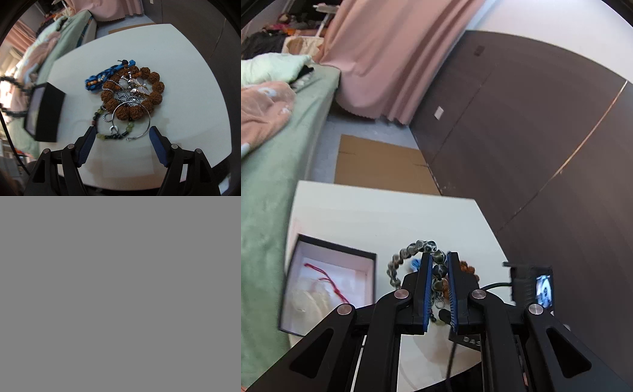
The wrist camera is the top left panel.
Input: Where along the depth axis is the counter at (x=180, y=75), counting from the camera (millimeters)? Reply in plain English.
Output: The counter at (x=180, y=75) has a depth from the camera of 129 mm.
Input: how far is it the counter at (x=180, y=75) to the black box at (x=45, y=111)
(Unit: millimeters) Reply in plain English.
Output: Straight-line distance, the counter at (x=180, y=75) to the black box at (x=45, y=111): 259 mm.
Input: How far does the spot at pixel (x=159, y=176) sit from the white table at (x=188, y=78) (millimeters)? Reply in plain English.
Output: The spot at pixel (x=159, y=176) lies at a distance from the white table at (x=188, y=78) of about 160 mm.
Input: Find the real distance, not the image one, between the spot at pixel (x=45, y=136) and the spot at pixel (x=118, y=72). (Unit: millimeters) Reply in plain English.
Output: A straight line from the spot at pixel (x=45, y=136) to the spot at pixel (x=118, y=72) would be 189 mm long.
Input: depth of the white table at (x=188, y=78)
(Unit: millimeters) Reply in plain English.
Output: The distance from the camera to the white table at (x=188, y=78) comes out to 123 mm.
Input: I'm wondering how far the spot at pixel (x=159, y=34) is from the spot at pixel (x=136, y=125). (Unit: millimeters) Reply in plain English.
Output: Measured point to point, the spot at pixel (x=136, y=125) and the spot at pixel (x=159, y=34) are 221 mm apart.
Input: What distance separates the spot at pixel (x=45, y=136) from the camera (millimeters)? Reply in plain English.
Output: The spot at pixel (x=45, y=136) sits 132 mm from the camera.
